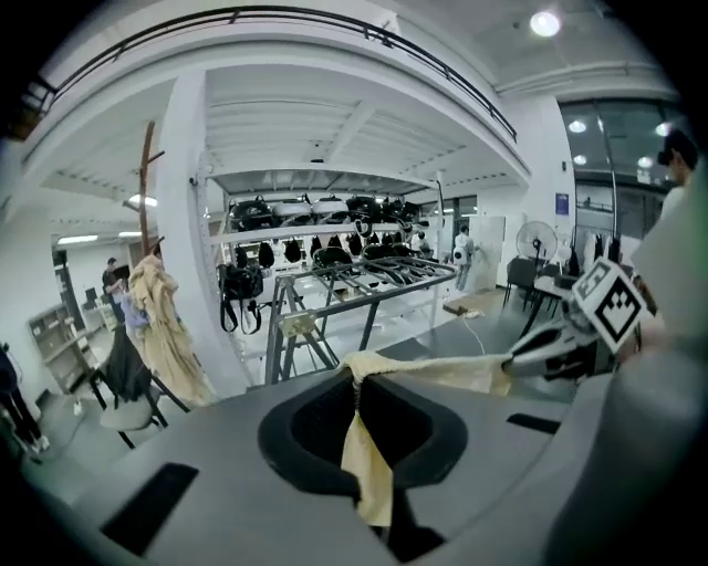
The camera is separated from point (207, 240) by 820 mm.
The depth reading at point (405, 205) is 1305 mm.
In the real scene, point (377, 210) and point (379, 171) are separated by 331 mm, point to point.
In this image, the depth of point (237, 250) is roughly 1407 mm.
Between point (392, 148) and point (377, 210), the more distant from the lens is point (392, 148).
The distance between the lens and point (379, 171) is 1158 mm.
